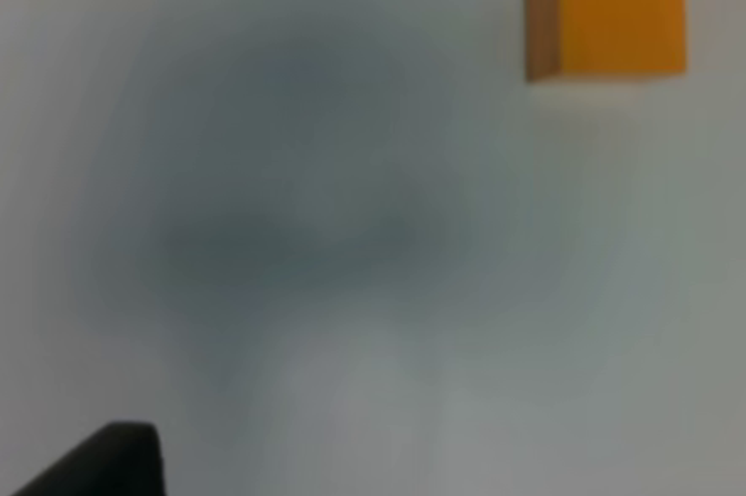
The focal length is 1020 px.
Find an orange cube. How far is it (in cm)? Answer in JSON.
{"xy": [605, 2], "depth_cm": 30.9}
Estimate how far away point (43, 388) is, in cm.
29.9
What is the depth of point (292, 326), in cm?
31.6
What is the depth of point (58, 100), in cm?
30.3
